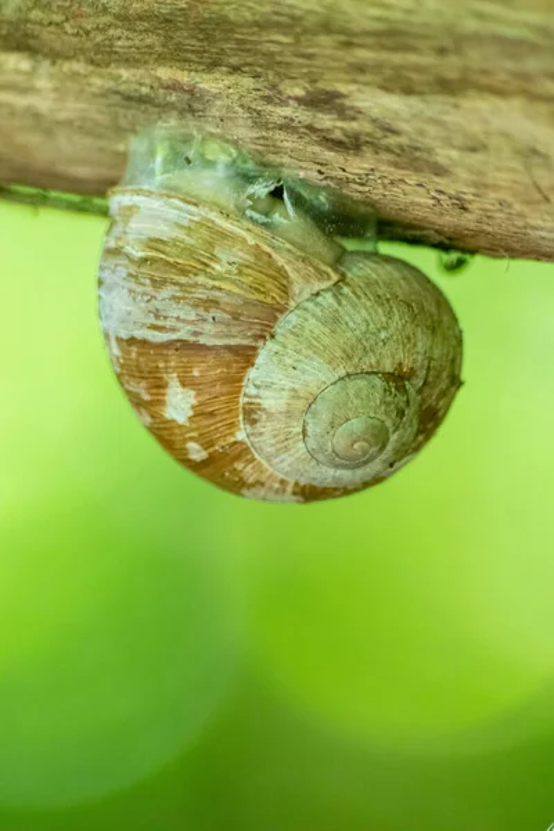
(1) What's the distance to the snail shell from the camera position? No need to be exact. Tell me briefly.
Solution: Approximately 112 mm.
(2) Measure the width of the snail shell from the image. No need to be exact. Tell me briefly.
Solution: It's about 36 mm across.
